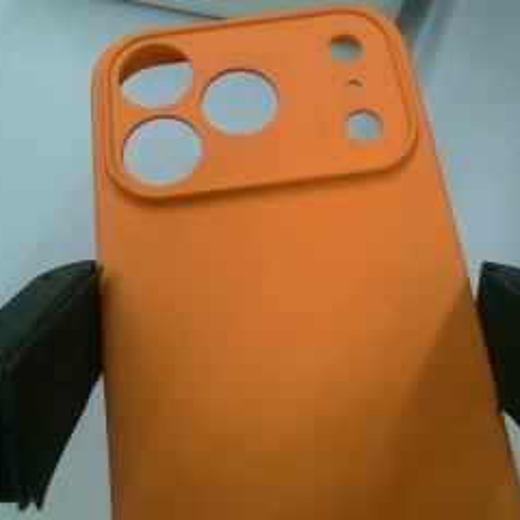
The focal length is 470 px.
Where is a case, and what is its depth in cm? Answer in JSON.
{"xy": [287, 269], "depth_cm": 8.7}
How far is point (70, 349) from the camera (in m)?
0.078
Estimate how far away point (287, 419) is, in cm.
8.0
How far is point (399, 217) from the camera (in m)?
0.089
